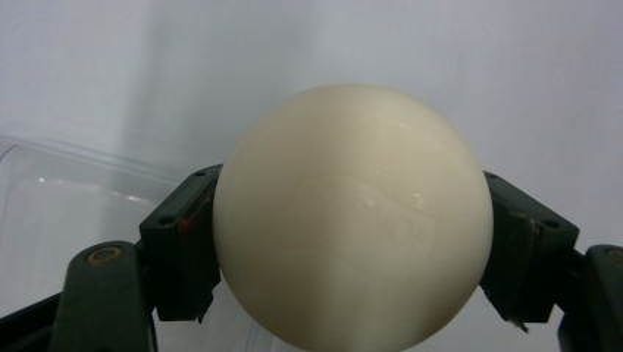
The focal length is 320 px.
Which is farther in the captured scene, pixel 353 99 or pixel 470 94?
pixel 470 94

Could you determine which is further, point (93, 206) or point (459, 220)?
point (93, 206)

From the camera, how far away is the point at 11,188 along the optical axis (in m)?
0.147

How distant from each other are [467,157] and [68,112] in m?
0.164

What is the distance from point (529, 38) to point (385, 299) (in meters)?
0.126

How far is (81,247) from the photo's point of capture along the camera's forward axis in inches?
5.79

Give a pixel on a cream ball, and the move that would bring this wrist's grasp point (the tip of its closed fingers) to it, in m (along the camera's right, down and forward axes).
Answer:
[353, 216], offset (-0.001, 0.001, -0.049)

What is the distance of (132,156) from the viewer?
0.468 feet

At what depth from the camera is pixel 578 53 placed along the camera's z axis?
0.128 m

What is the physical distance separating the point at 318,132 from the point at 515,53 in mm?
111

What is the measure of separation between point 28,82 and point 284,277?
0.516ft

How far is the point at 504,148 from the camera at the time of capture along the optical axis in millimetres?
133

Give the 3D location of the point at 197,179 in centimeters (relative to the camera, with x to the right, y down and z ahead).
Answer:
(-3.1, 0.1, 8.8)

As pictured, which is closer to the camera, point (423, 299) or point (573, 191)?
point (423, 299)

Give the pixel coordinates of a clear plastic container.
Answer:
(66, 220)

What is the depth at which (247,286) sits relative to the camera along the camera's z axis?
0.072 m

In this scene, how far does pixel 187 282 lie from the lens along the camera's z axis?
0.227 ft

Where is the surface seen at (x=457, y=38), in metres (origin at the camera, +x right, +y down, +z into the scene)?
(0.060, -0.057, 0.130)

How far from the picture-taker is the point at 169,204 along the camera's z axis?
0.245 ft
